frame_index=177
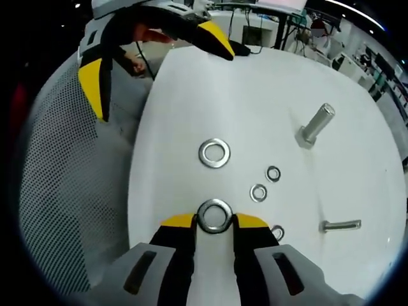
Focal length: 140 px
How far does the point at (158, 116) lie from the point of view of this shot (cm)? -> 18.4
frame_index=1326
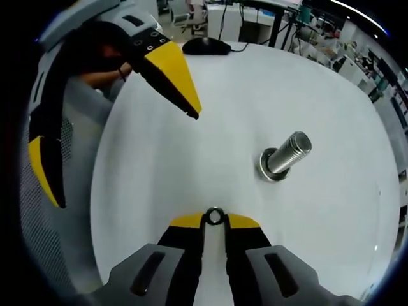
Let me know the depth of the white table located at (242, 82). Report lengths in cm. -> 19.8
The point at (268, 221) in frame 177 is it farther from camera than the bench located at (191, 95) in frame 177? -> No
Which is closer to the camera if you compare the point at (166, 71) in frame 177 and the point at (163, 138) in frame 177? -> point at (163, 138) in frame 177
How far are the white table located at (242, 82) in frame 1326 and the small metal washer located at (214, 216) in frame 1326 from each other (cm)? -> 20.3
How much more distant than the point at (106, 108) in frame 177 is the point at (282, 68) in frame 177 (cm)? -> 18.0
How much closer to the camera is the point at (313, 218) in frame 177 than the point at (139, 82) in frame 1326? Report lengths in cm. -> 9.5
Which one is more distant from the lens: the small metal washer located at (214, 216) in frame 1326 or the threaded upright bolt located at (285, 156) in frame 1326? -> small metal washer
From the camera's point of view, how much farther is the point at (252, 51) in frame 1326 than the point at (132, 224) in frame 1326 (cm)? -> 14.2
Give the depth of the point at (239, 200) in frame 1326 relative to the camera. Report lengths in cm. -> 12.9
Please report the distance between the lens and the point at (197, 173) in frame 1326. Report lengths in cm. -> 14.1
